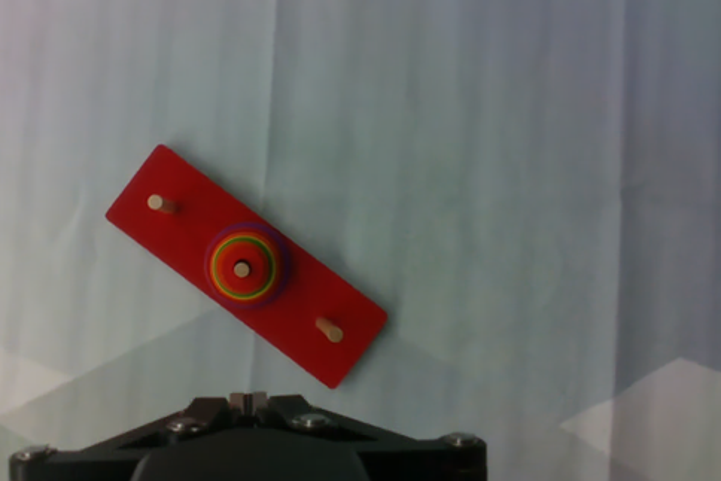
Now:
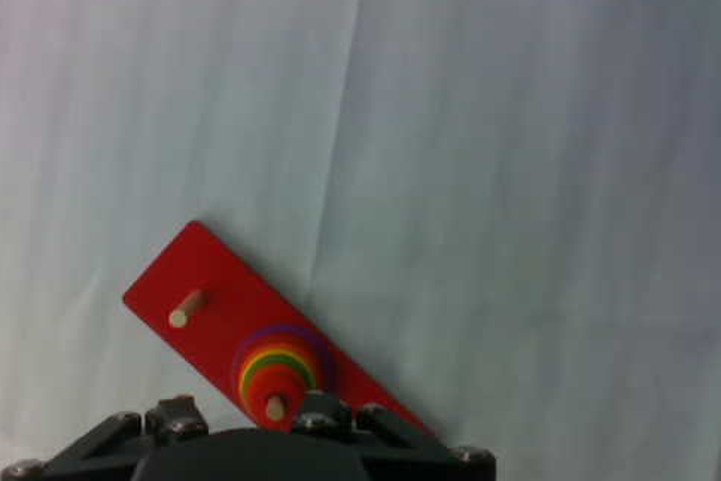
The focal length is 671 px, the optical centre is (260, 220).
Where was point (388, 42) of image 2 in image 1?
out of view
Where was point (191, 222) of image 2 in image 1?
[159, 146]
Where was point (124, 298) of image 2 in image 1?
[107, 215]
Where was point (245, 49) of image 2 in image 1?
[192, 1]
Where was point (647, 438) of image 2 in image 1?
[557, 294]
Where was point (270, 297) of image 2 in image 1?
[231, 202]
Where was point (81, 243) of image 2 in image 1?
[66, 175]
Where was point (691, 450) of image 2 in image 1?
[596, 300]
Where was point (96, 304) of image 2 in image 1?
[82, 226]
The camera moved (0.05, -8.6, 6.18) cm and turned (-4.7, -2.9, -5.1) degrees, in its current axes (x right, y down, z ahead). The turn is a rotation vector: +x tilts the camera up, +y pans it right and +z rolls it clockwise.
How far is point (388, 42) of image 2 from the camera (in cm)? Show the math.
In image 1: out of view, so can't triangulate
Estimated depth: about 35.0 cm
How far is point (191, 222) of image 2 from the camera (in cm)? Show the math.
In image 1: (159, 146)
Lens distortion: small
Without the rotation = (159, 146) rotated by (4.7, 2.9, 5.1) degrees = (202, 83)
Parallax in y = 83 - 222 = -139 px
Pixels from centre = 83 - 220 = -137 px
Depth = (focal length * move down - pixels from centre * move ahead) / parallax = (671 * (-8.6) - (-137) * 6.18) / (-139) = (-5770.6 - (-846.66)) / (-139) = -4923.94 / (-139) = 35.4 cm
